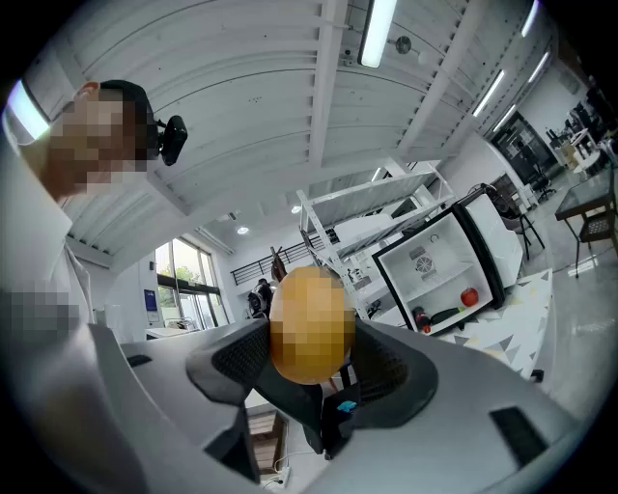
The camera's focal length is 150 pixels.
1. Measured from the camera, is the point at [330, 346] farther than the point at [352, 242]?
No.
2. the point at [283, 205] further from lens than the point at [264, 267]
No.
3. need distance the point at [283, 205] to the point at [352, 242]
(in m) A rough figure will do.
5.0
